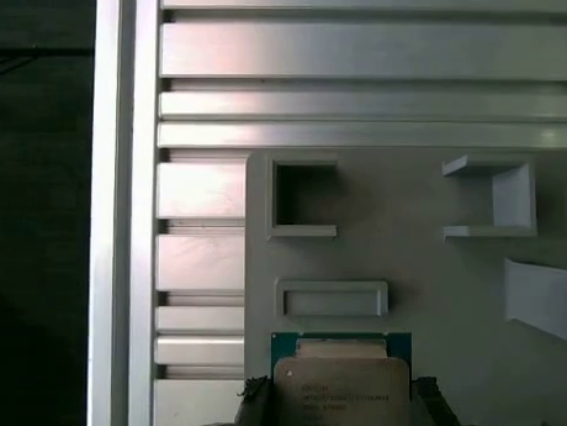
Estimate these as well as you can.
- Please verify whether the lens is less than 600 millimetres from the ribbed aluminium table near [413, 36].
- yes
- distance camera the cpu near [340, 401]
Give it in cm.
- Approximately 15.1 centimetres.
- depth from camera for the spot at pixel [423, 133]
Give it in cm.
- It's roughly 27.0 centimetres from the lens.
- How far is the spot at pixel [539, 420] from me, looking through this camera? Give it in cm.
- It's 25.6 centimetres away.
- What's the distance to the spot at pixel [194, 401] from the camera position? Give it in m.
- Around 0.273 metres.
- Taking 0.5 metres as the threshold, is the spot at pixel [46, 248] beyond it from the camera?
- yes
